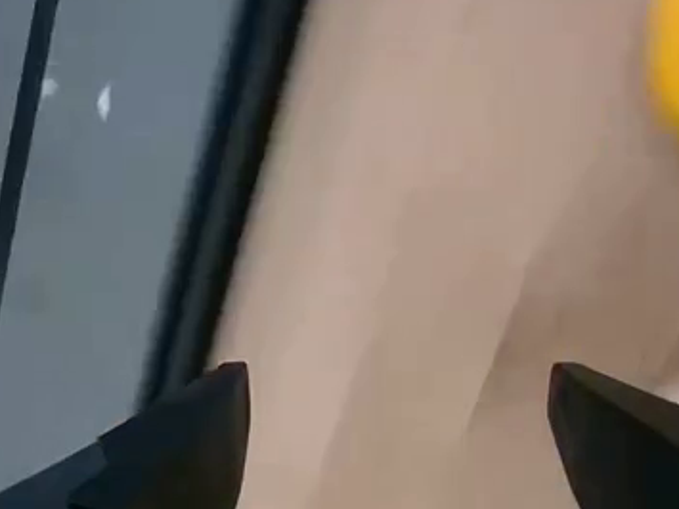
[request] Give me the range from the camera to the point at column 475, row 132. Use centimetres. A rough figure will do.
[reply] 22 cm
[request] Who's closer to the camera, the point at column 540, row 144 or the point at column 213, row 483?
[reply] The point at column 213, row 483
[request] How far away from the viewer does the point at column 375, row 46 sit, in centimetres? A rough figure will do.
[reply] 24 cm
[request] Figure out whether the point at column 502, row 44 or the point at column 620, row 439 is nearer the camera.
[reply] The point at column 620, row 439
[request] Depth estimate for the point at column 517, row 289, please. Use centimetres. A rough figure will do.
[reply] 22 cm
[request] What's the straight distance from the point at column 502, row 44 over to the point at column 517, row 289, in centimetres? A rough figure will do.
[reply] 8 cm
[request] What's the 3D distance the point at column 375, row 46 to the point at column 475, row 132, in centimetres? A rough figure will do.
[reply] 5 cm
